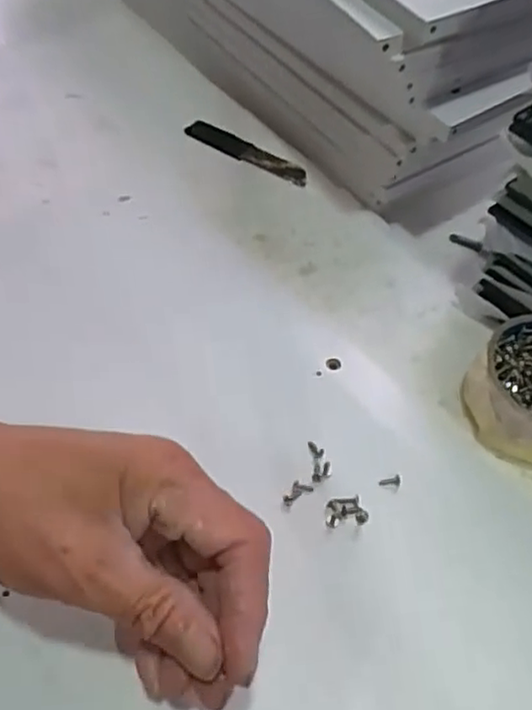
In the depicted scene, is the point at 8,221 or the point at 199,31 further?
the point at 199,31

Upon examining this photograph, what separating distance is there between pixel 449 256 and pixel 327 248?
10.2cm

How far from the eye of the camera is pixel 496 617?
301 millimetres

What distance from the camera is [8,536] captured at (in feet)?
0.76

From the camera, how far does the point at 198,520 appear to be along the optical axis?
23.8 cm

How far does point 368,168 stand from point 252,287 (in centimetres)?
13.1

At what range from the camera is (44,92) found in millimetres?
567

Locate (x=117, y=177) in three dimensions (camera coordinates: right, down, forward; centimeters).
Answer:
(-10.2, -12.1, 49.1)

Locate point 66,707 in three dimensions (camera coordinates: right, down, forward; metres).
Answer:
(-0.083, 0.147, 0.273)

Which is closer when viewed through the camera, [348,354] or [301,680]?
[301,680]

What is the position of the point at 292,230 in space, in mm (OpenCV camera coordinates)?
(19, -84, 476)

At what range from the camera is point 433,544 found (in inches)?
12.76

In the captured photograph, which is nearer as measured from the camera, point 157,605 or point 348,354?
point 157,605

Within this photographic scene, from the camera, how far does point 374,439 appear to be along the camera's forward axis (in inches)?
14.24

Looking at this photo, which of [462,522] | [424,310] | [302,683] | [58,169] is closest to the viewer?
[302,683]

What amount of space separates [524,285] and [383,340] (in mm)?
93

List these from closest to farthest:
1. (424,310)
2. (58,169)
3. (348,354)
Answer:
(348,354)
(424,310)
(58,169)

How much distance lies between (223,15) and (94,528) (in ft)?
1.52

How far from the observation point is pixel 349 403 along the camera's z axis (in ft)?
1.23

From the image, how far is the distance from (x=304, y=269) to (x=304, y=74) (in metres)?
0.16

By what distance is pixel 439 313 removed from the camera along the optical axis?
0.44 m

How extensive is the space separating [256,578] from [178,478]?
0.148 feet

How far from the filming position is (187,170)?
1.690ft
